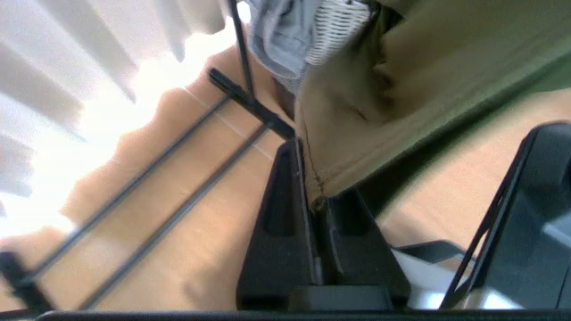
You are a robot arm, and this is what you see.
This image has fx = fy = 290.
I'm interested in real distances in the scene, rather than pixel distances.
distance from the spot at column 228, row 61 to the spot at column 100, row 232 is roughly 557 mm
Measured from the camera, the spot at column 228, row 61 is 837 mm away.
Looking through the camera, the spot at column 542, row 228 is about 272 mm away.
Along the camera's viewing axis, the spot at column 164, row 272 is 646 mm out.
